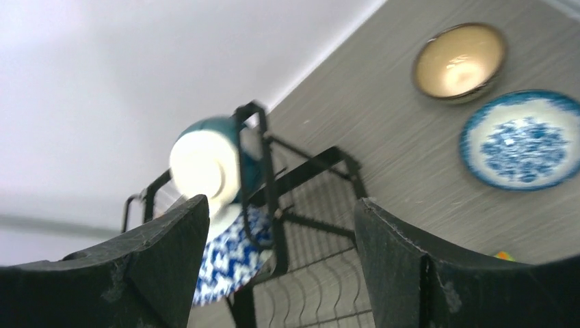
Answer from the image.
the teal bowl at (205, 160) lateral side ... left
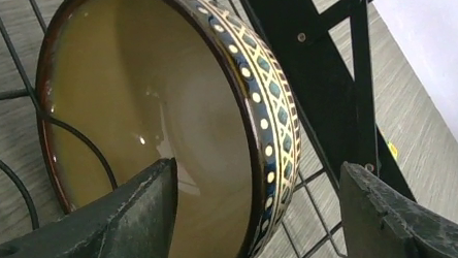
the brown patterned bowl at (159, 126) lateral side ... left
